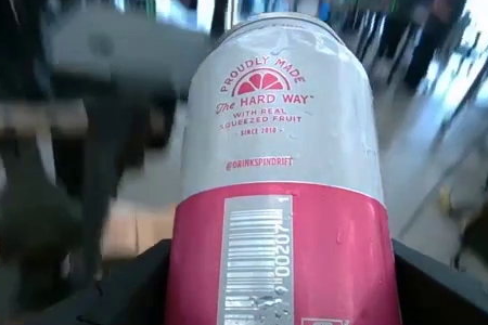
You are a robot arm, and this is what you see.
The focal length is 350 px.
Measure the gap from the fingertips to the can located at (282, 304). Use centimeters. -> 3.9
